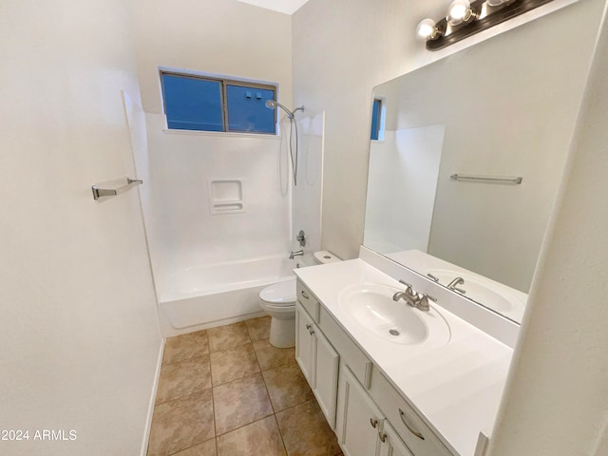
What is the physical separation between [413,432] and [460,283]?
1.98 ft

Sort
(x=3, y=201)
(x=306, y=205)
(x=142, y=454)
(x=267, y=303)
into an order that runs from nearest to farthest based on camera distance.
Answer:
(x=3, y=201), (x=142, y=454), (x=267, y=303), (x=306, y=205)

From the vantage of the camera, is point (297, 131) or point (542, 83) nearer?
point (542, 83)

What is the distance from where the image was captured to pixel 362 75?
57.5 inches

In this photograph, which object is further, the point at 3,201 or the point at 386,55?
the point at 386,55

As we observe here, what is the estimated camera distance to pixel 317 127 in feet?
6.62

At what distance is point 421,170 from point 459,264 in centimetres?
47

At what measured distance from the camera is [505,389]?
36 centimetres

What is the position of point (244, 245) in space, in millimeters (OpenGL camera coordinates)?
(-676, -200, -2799)

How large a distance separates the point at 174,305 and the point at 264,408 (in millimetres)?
1107

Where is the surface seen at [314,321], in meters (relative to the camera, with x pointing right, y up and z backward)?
(0.06, -0.49, -1.29)

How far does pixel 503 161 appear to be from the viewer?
2.85 feet

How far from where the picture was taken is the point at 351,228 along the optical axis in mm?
1725

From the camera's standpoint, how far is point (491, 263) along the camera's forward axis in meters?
0.93

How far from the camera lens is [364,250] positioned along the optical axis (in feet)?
5.23

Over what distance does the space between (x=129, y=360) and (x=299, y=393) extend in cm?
100

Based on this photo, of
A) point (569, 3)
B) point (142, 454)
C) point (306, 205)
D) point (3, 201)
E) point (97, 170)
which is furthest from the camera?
point (306, 205)

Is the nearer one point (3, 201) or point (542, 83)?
point (3, 201)

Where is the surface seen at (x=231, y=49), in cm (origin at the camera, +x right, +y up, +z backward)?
(-66, 162, -224)

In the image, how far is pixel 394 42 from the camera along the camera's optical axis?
48.4 inches

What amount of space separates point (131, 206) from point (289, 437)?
1.60 metres

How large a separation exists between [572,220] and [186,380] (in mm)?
2075

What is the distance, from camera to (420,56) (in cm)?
112
